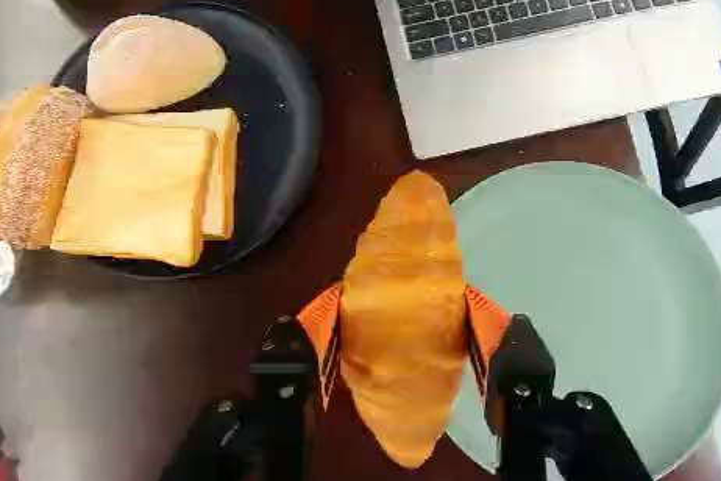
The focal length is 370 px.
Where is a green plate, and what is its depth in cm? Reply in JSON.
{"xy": [571, 244], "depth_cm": 30.3}
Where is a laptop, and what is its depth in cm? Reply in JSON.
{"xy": [545, 5], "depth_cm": 33.3}
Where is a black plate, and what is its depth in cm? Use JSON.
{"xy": [267, 85], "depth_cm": 33.2}
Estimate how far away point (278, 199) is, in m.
0.31
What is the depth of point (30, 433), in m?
0.29
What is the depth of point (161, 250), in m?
0.28
